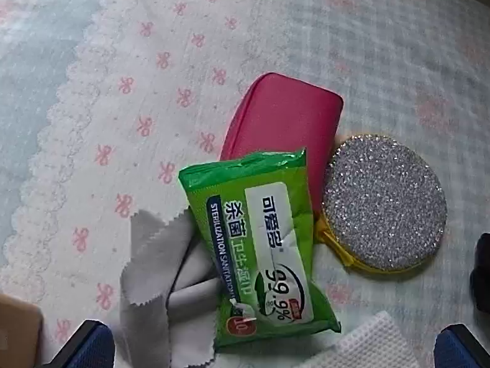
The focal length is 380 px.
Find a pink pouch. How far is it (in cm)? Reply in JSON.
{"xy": [285, 120], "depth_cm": 24.9}
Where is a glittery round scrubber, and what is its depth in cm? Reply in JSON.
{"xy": [385, 204], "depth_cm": 27.1}
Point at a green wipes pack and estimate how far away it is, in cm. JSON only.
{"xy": [261, 250], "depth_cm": 20.7}
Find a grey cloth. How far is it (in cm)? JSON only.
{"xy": [161, 297], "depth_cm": 20.4}
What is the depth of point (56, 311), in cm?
21.2
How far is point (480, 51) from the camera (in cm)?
39.9
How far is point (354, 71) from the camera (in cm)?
33.1
